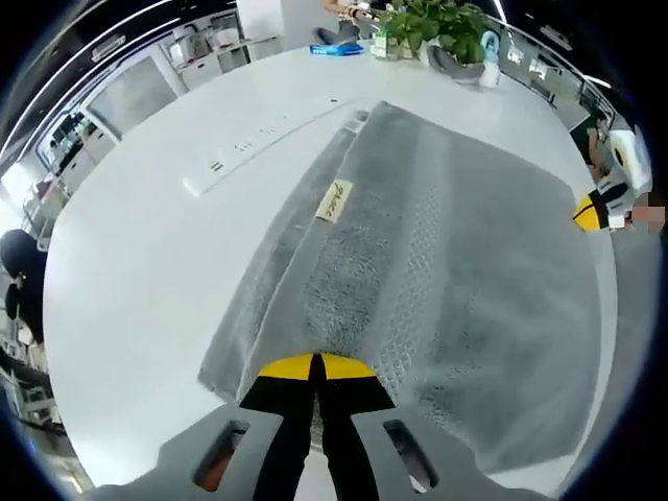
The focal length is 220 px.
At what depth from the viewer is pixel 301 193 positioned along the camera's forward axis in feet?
0.60

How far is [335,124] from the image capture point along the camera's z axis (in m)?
0.24

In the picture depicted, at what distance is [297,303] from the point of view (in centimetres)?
13.1

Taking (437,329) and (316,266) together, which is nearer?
(437,329)

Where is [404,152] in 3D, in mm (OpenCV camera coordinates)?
(80, -102, 197)

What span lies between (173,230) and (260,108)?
246mm

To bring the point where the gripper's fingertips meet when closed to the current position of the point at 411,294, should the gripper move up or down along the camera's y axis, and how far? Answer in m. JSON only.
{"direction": "up", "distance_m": 0.025}

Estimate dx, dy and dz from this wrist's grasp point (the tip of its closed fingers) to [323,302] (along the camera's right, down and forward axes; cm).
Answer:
(0.1, -2.2, 0.6)

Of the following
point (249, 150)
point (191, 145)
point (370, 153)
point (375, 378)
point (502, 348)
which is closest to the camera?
point (375, 378)

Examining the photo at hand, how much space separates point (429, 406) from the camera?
9.2 centimetres

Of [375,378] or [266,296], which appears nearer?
[375,378]

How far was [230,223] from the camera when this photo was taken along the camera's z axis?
6.98 inches

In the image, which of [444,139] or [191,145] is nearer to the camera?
[444,139]

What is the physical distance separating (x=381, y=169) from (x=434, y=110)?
209 millimetres

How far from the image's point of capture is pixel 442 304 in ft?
0.40

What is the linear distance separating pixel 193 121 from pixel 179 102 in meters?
0.30

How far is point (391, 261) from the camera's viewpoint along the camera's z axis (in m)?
0.14

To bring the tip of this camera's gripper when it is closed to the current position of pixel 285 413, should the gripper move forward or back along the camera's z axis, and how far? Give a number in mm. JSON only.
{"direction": "back", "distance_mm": 65}

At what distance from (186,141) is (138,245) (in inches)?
7.88

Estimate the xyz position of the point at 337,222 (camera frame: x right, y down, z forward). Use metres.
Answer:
(0.009, -0.022, 0.159)

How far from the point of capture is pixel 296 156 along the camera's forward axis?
214 millimetres

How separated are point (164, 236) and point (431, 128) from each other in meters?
0.33

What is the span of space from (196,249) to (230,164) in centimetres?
11.1

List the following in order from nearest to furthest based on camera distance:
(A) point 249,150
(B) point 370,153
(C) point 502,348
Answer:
(C) point 502,348
(B) point 370,153
(A) point 249,150

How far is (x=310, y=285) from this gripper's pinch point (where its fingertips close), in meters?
0.03

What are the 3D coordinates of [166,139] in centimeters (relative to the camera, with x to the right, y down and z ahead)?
(-30.7, -22.1, 30.2)

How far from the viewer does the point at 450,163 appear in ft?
0.62
